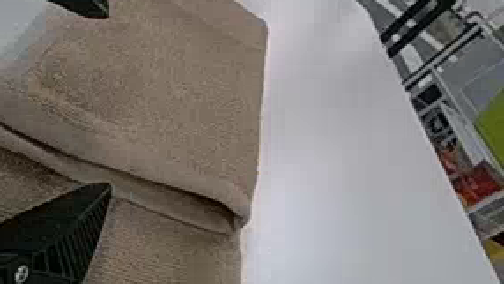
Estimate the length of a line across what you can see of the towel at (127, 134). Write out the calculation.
True span ≈ 16.6 cm
Opposite edges: (17, 60), (249, 217)
Span in the image = √((249 − 17)² + (217 − 60)²) = 280 px
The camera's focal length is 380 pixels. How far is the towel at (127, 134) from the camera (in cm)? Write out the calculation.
Depth = focal length × true span ÷ span in the image = 380 × 16.6 ÷ 280 = 22.5 cm
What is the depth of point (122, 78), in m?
0.267
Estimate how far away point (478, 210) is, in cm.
152.1
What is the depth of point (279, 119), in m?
0.377
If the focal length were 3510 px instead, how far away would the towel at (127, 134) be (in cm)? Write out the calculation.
Depth = focal length × true span ÷ span in the image = 3510 × 16.6 ÷ 280 = 208.1 cm
